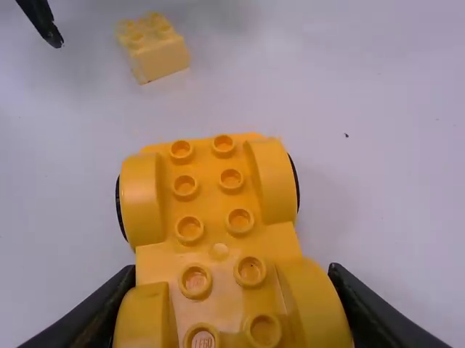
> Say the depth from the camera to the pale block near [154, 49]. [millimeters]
Depth: 158 mm.
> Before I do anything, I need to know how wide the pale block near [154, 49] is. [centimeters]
I'd put it at 3.2 cm.
